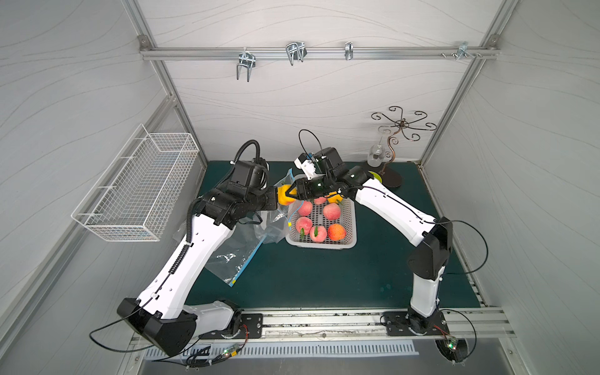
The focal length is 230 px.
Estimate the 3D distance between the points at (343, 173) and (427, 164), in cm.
83.3
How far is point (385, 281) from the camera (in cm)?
82.2
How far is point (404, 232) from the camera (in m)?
0.51
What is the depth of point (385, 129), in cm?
89.5
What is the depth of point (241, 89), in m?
0.95
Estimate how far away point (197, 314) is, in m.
0.50
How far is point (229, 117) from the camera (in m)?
1.04
